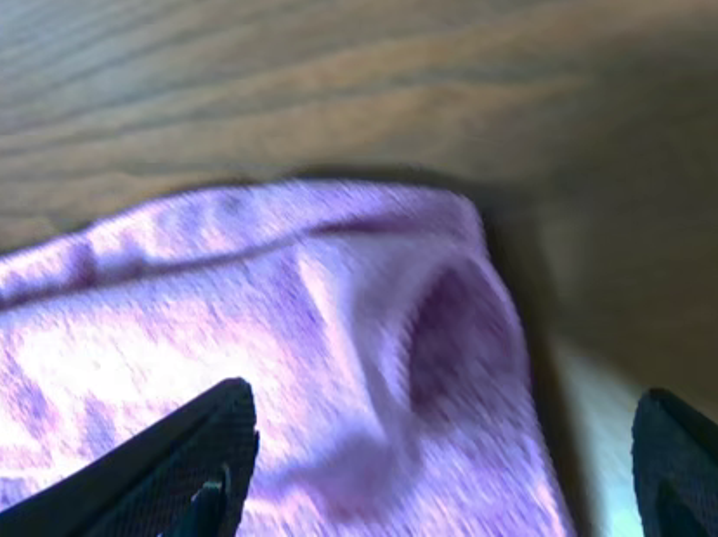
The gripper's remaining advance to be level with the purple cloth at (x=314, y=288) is 4.7cm.
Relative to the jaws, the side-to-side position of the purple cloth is 3.2cm to the left.
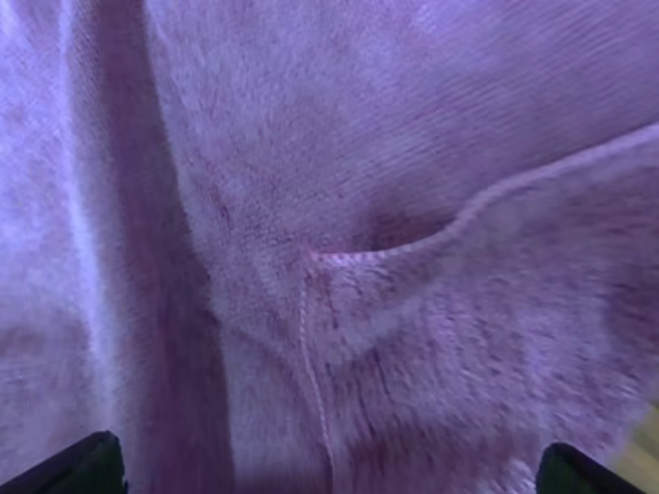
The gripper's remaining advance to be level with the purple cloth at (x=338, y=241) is 7.4cm.
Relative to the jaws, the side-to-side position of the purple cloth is 0.3cm to the right.
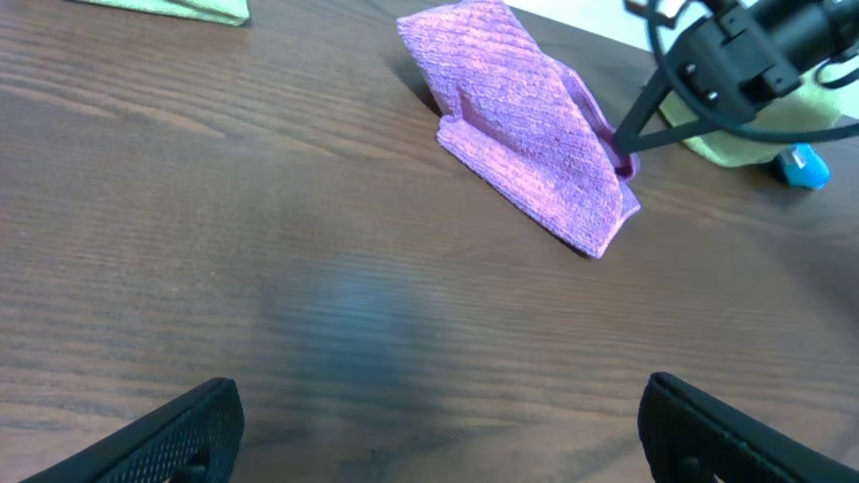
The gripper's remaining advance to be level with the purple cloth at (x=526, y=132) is 25.0cm.
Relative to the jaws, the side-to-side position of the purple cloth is 6.8cm to the right.
